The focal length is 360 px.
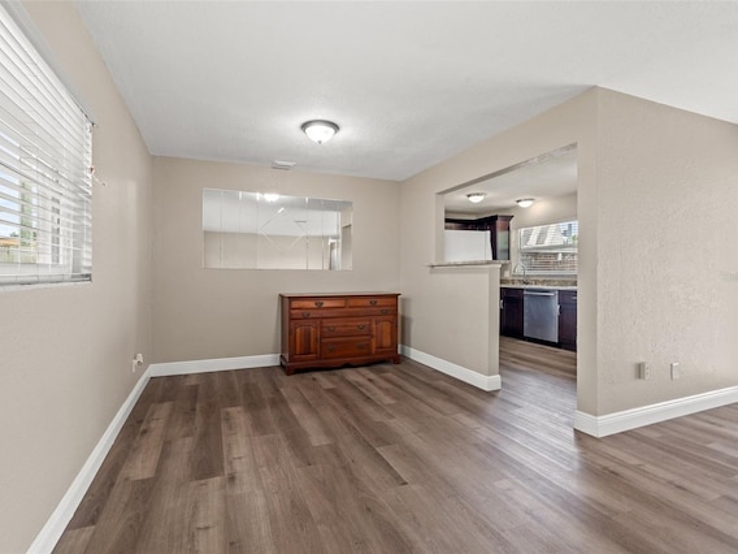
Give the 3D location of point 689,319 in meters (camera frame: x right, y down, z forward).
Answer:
(2.50, 0.33, 2.96)

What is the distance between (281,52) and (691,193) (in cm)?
322

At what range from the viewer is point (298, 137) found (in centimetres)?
335

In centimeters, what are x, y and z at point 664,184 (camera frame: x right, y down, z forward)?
(220, -69, 282)

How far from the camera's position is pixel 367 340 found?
14.1 ft

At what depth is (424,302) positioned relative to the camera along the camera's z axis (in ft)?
14.8

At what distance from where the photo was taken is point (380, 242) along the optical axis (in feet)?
16.2

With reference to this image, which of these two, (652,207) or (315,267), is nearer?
(652,207)

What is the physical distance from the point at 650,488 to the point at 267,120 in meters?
3.46

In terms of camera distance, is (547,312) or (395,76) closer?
(395,76)

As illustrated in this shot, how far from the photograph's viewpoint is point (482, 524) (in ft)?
5.28

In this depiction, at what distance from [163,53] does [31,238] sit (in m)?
1.38

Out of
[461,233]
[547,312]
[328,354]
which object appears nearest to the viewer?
[328,354]

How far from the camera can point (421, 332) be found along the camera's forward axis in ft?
15.0

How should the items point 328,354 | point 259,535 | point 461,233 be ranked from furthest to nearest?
1. point 461,233
2. point 328,354
3. point 259,535

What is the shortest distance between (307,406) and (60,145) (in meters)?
2.35

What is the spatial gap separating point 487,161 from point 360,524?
313cm

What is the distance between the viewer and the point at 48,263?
1475 mm

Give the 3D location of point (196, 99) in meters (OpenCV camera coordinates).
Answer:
(-1.27, -1.30, 2.62)

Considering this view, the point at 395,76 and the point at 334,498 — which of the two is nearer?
the point at 334,498

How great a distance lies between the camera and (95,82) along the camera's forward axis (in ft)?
6.37

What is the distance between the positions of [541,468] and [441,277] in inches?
93.5

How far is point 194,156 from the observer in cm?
387
